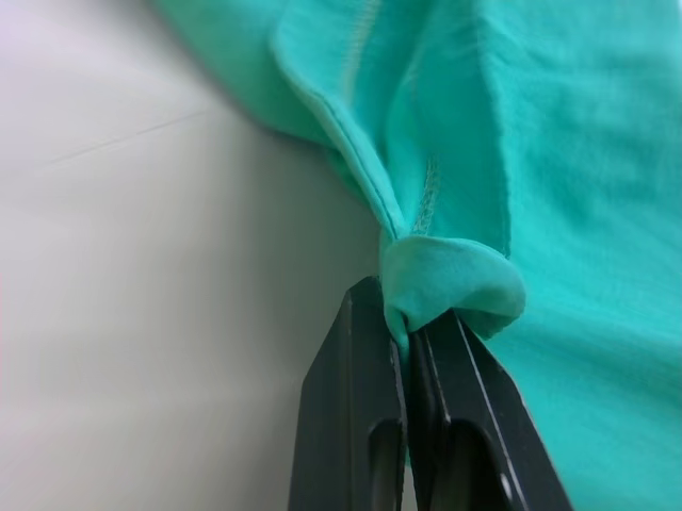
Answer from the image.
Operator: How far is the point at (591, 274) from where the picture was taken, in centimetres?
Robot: 10.4 cm
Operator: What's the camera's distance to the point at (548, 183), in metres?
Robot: 0.106 m
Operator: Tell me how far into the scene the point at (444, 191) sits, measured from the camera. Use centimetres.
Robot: 9.7 cm
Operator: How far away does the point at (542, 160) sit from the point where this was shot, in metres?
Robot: 0.107 m
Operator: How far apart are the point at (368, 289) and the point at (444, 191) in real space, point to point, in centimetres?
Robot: 3.8 cm
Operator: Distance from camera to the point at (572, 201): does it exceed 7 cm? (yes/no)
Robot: Yes
